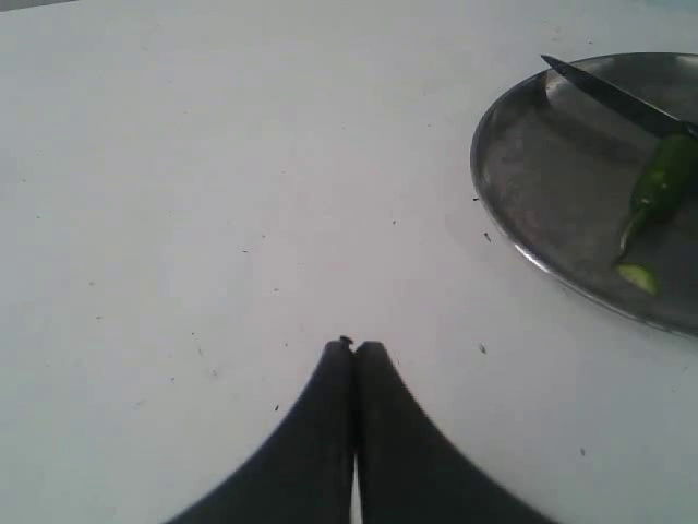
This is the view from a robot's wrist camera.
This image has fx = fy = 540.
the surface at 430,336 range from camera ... 262 millimetres.
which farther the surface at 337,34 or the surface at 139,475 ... The surface at 337,34.
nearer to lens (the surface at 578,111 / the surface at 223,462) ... The surface at 223,462.
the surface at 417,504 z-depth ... 62 millimetres.
